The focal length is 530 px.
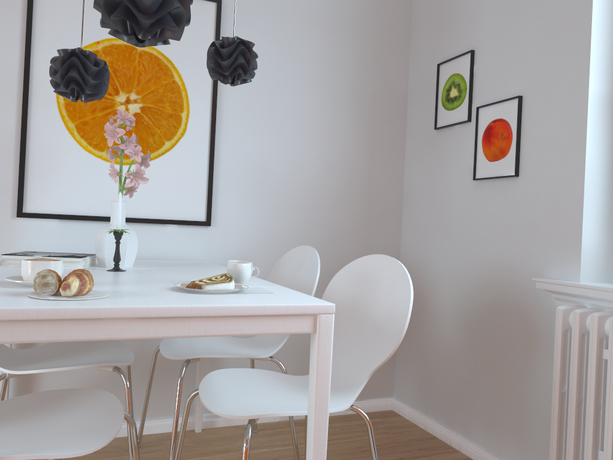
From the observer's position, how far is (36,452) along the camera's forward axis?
1.06 meters

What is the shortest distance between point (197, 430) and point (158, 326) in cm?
147

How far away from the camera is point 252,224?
8.33ft

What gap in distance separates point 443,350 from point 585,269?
0.84m

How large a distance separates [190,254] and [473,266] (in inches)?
49.9

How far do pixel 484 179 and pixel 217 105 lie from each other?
1.24m

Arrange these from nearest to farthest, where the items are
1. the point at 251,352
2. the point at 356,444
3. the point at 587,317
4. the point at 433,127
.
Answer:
1. the point at 587,317
2. the point at 251,352
3. the point at 356,444
4. the point at 433,127

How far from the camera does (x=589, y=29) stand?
1.85m

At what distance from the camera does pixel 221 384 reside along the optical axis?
5.26 feet

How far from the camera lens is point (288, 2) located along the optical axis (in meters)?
2.59

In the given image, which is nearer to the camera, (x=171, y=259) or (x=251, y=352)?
(x=251, y=352)

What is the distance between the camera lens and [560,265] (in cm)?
191

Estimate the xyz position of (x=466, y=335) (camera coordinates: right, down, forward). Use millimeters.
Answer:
(779, 494, 2348)

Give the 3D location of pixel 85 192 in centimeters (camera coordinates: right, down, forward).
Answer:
(-87, -13, 225)

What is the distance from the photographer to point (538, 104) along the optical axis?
204cm

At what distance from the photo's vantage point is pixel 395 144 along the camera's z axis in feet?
9.29

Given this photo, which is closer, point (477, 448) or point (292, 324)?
point (292, 324)

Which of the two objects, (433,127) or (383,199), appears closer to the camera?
(433,127)

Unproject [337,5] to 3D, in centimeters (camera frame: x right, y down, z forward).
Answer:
(24, -111, 269)

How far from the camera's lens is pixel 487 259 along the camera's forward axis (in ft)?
7.39

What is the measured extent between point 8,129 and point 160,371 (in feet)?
3.96

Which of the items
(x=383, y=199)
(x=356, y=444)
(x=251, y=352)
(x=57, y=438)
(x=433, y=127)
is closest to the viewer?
(x=57, y=438)

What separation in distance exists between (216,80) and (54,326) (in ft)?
5.43
